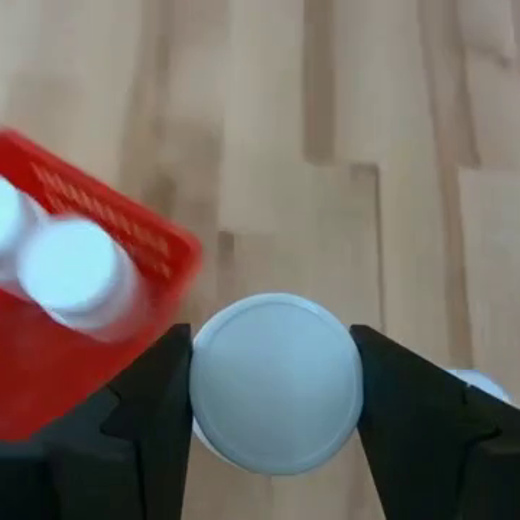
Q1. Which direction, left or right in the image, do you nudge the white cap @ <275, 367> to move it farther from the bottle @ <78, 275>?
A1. right

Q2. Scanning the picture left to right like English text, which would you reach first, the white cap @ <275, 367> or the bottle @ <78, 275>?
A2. the bottle

